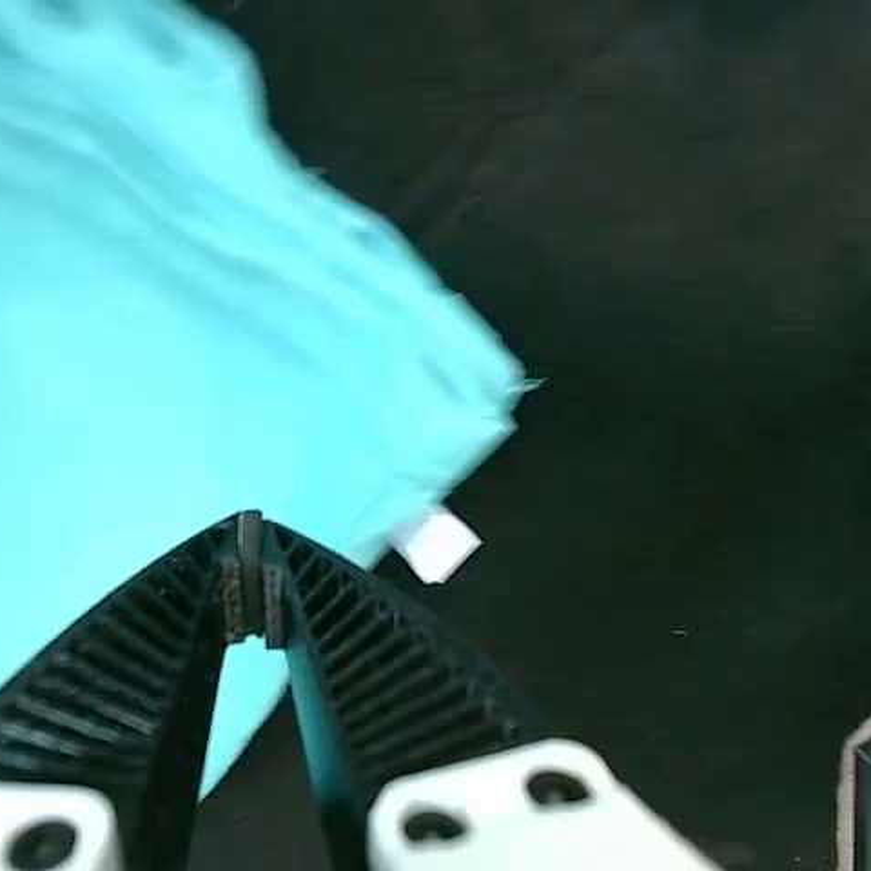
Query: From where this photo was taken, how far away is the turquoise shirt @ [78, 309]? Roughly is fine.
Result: 19 cm
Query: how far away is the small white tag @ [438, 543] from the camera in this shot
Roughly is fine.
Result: 19 cm
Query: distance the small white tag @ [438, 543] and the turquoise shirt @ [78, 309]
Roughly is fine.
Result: 10 cm
